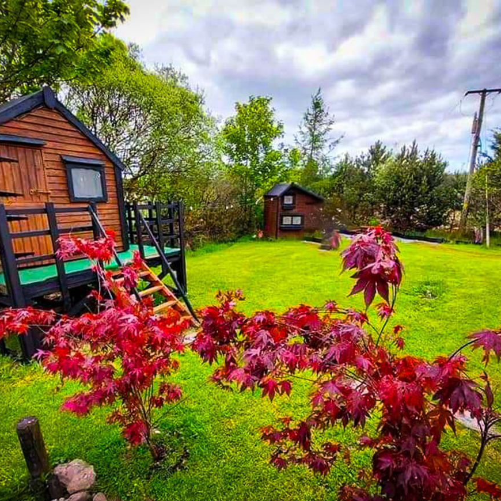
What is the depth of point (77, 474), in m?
2.170
